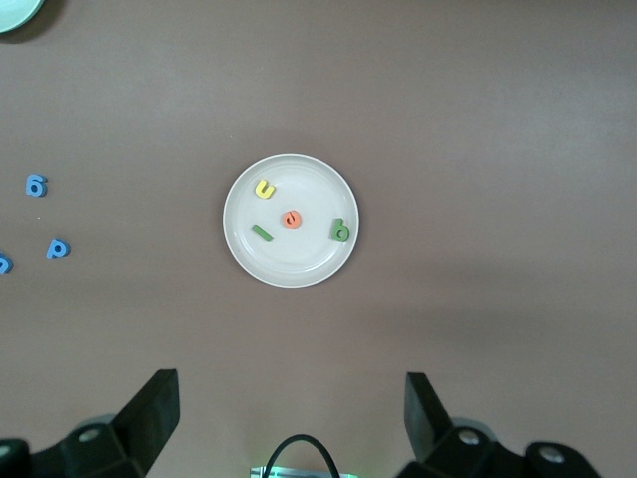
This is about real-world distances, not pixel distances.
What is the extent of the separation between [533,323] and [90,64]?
784 mm

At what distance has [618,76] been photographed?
54.6 cm

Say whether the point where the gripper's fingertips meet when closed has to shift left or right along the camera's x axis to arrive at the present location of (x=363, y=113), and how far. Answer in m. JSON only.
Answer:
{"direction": "right", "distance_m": 0.073}

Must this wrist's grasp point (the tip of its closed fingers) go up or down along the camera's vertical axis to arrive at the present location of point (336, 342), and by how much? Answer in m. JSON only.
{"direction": "down", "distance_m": 0.106}

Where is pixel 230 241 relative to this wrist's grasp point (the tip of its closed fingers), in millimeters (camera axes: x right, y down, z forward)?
(-124, -58, 412)

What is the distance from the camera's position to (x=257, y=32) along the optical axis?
53.8cm

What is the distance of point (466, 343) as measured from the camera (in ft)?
2.063

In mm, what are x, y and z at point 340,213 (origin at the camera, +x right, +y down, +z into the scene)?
(30, -40, 579)

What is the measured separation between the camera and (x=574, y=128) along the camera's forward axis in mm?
561

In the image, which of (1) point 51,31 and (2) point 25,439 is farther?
(2) point 25,439

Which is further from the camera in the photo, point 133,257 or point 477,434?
point 133,257

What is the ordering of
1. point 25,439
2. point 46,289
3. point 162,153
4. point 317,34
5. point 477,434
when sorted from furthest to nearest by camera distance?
point 25,439
point 46,289
point 162,153
point 317,34
point 477,434

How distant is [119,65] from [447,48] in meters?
0.468

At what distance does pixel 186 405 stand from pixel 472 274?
1.727ft

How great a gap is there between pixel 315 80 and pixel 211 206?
0.241 meters

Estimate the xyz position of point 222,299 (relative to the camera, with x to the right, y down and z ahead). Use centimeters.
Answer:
(-15.8, 9.4, 61.9)

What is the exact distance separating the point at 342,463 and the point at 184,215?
507 millimetres

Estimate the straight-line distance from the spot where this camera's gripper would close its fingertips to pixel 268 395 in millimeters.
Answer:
536

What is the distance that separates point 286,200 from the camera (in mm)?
581

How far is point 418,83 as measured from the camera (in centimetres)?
55.0

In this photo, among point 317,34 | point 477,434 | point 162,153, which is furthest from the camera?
point 162,153

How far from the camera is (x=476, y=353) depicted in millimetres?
632

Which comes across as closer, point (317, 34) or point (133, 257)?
point (317, 34)

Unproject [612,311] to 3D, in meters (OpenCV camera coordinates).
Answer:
(0.471, 0.114, 0.615)

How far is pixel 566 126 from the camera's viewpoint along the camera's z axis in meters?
0.561

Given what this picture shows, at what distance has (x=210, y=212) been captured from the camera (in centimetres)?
59.0

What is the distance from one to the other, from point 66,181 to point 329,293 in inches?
17.30
